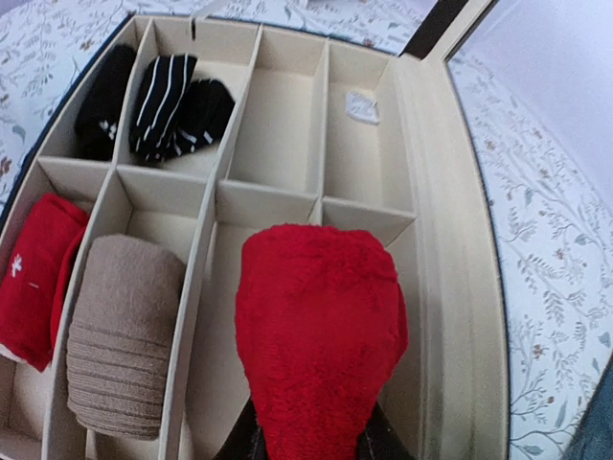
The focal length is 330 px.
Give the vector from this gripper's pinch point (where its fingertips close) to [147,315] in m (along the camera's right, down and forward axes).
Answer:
(-0.068, -0.016, 0.028)

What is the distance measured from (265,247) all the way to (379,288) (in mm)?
30

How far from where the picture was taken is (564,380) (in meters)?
0.208

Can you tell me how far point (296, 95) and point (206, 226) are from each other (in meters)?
0.163

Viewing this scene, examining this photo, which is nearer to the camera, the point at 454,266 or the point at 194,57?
the point at 454,266

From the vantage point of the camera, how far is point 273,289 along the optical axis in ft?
0.244

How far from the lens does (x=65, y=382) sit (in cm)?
10.7

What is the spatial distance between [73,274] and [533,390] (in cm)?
32.3

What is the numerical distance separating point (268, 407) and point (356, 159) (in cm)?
21.1

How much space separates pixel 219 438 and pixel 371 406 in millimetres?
130

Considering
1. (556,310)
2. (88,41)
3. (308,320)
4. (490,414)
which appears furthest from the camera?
(88,41)

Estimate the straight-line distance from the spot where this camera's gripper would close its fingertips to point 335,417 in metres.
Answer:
0.035

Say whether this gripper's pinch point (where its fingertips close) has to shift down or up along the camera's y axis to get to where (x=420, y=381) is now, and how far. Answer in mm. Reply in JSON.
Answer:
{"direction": "down", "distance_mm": 21}

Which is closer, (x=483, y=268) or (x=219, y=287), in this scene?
(x=483, y=268)

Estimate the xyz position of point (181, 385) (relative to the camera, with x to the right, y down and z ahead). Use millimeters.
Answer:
(-60, 74, 134)

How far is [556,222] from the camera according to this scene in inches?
11.28

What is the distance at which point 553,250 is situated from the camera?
267mm

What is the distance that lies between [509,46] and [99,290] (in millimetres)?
547

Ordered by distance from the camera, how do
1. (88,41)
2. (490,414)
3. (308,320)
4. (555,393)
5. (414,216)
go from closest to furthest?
(308,320) → (490,414) → (414,216) → (555,393) → (88,41)

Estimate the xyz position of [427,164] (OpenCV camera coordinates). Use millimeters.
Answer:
(76, -40, 196)

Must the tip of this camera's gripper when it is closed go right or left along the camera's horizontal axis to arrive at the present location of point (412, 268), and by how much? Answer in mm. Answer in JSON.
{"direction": "right", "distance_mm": 55}

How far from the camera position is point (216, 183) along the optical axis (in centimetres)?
16.8

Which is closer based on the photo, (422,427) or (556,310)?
(422,427)

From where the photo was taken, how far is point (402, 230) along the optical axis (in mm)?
188

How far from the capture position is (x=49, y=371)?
0.140m

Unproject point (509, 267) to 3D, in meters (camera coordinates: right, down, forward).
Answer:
(0.173, 0.034, 0.243)

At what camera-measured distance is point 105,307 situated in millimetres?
114
